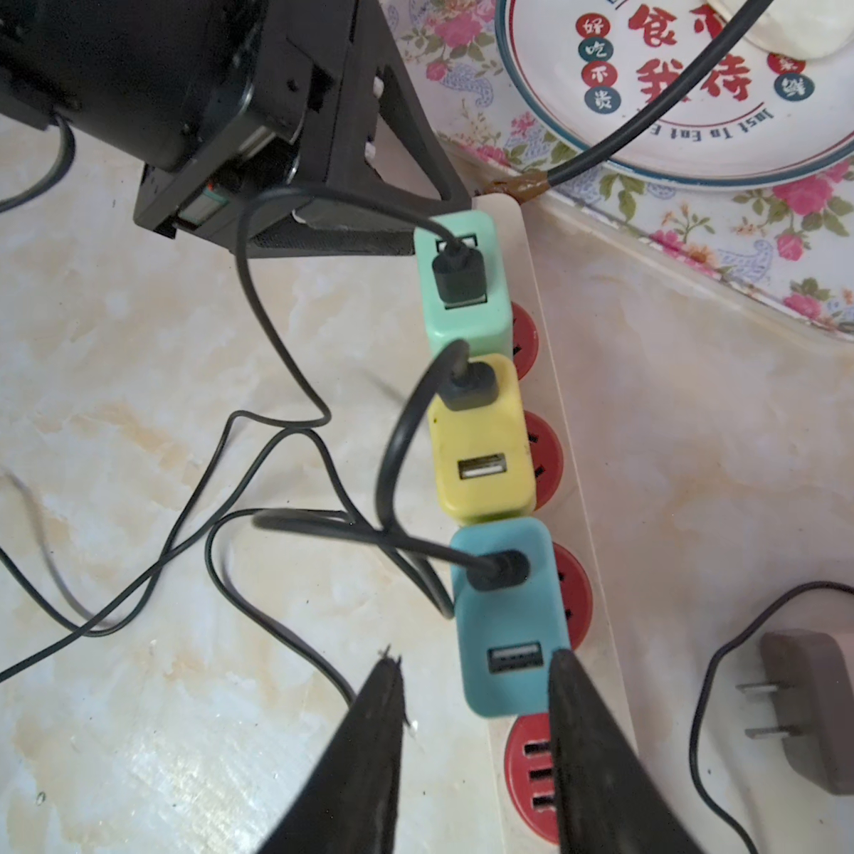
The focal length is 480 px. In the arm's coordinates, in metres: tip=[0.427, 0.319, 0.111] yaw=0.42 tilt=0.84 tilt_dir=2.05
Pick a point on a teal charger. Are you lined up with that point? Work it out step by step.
Teal charger: pixel (503, 615)
Going straight down, the gripper lands at: (482, 675)
Error right in the image ≈ 0.005 m
Error up in the image ≈ 0.012 m
Image right, in the arm's axes = (cos(yaw), sin(yaw)) = (cos(0.42), sin(0.42)) = (0.913, 0.408)
Image up, in the arm's axes = (-sin(yaw), cos(yaw)) = (-0.408, 0.913)
Move = error right · image right + error up · image up = 0.005 · (0.913, 0.408) + 0.012 · (-0.408, 0.913) = (0.000, 0.013) m
Target = tip + move = (0.427, 0.319) + (0.000, 0.013) = (0.427, 0.332) m
Distance to move = √(0.000² + 0.013²) = 0.013 m
Lined up (within 0.02 m)? 0.013 < 0.02, so yes
